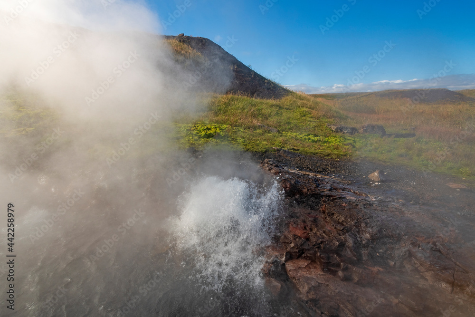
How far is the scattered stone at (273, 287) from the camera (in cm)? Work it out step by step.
Opposite edges: (273, 278), (273, 294)
Physical size ≈ 25.0 cm
Size in pixels = 294 − 278 = 16 px
Focal length ≈ 210 px
Distance from the camera = focal length × physical size / size in pixels = 210 × 25.0 / 16 = 328.1 cm
